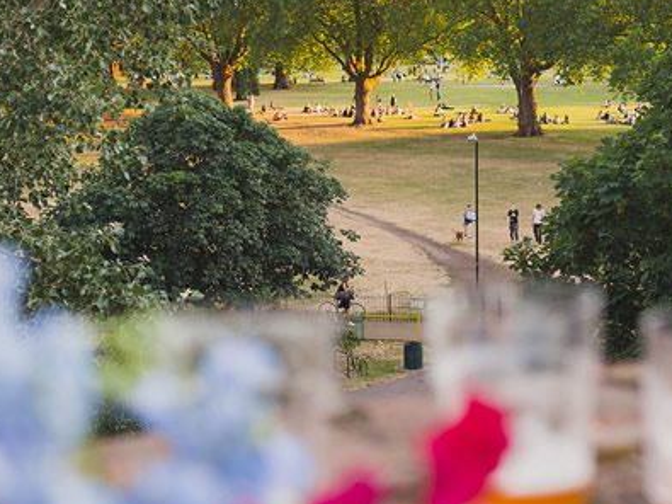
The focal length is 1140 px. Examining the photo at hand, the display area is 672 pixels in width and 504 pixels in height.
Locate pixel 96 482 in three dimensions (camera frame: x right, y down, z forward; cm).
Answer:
(-23, 22, 107)

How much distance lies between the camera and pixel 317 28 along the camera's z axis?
55.1 m

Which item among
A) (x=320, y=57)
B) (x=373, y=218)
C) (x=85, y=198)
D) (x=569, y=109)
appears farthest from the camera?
(x=569, y=109)

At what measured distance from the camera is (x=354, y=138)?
5883 centimetres

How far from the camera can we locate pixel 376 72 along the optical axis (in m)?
59.2

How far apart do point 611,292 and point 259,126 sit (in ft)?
30.9

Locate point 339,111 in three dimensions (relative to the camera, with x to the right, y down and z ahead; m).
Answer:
(0.21, -9.14, 74.53)

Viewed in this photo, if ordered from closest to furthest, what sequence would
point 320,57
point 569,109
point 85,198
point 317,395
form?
point 317,395 → point 85,198 → point 320,57 → point 569,109

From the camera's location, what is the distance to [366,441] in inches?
66.1

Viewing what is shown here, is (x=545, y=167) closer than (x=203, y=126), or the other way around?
(x=203, y=126)

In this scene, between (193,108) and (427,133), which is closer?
(193,108)

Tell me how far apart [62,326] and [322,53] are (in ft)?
194

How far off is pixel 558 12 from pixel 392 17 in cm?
909

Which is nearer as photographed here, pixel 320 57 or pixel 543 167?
pixel 543 167

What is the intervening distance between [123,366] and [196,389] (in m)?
0.11

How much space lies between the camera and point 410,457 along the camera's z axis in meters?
1.60

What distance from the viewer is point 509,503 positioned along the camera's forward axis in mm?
1384

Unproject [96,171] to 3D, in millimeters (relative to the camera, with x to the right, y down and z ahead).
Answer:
(-2784, -935, 13091)

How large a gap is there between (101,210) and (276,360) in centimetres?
2085

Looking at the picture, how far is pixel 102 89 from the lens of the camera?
1023 cm

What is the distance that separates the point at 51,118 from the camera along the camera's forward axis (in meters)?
9.97

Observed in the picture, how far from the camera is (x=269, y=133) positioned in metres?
23.8

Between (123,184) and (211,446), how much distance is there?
2112 centimetres
